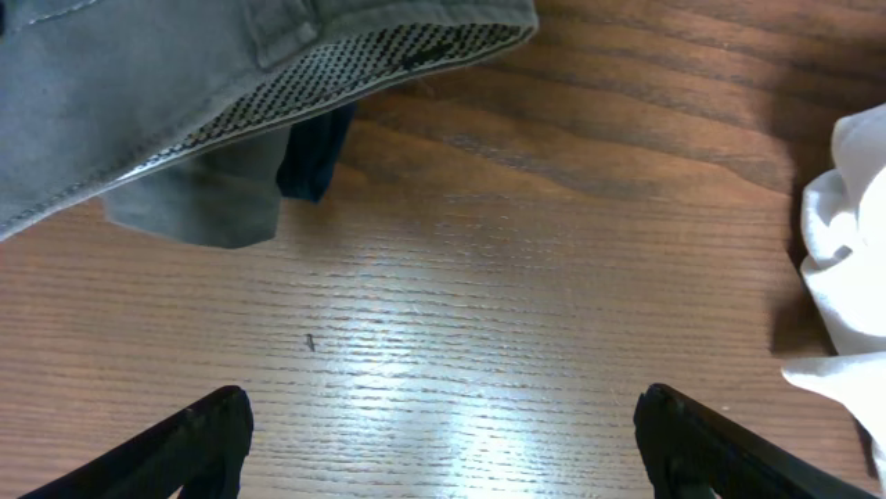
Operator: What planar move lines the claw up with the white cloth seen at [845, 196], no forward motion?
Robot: Right by 14.7cm, then up by 1.8cm
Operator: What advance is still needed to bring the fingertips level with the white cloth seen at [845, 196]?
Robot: Approximately 8.5cm
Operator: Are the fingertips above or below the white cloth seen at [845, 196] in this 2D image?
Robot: Below
